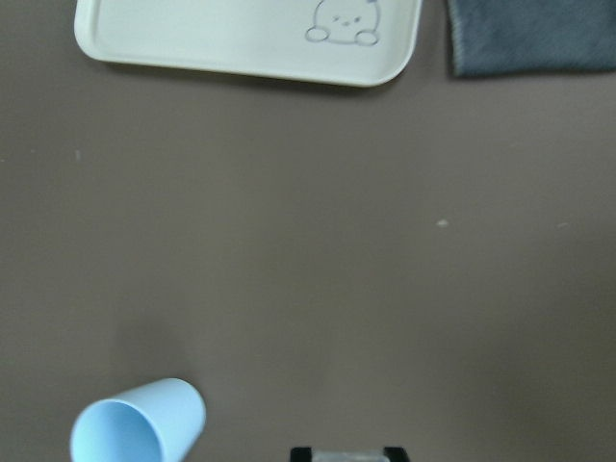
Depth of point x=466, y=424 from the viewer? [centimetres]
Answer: 33.7
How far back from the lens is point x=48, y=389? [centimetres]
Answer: 42.1
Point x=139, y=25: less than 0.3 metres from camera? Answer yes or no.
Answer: no
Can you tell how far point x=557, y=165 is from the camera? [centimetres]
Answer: 32.4
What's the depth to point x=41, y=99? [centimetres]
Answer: 42.4
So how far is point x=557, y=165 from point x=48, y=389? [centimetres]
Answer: 48.2
